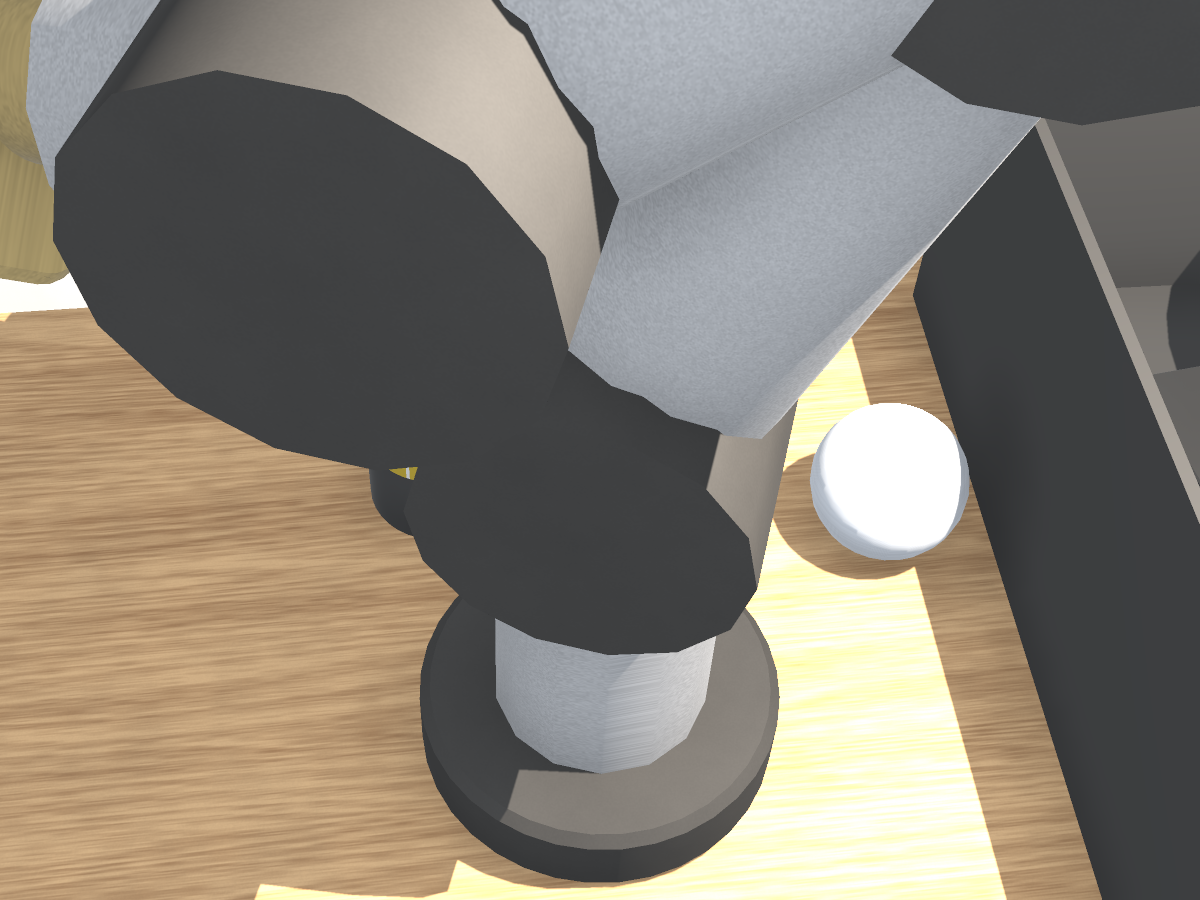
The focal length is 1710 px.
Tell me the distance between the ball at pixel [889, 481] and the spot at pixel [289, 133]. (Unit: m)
0.432m
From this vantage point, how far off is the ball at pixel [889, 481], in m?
0.694m
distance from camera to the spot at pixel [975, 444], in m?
0.763m
